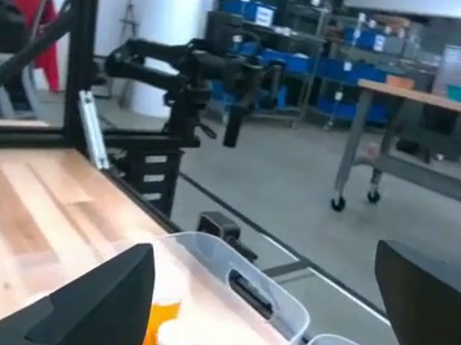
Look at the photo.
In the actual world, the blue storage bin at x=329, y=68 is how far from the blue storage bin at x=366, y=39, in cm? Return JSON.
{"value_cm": 55.9}
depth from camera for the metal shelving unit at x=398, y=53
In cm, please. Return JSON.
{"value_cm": 436.5}
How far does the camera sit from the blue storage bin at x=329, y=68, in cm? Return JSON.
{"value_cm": 504.3}
